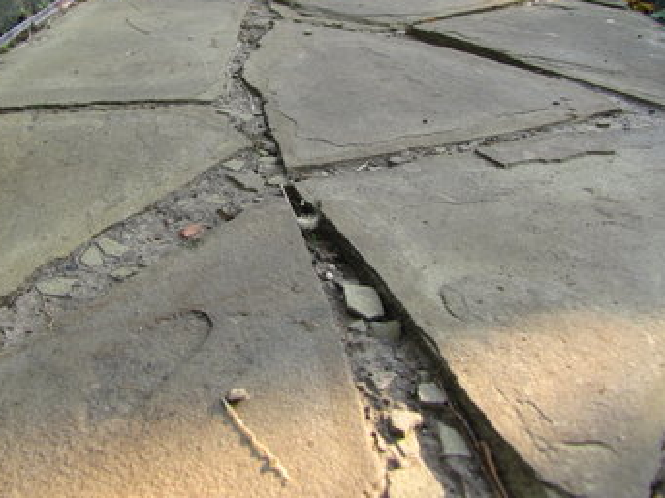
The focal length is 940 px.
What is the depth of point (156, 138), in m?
1.01
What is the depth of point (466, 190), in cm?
88.6
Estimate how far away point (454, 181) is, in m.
0.90
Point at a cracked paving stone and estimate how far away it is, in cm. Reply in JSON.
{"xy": [396, 95], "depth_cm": 108.2}
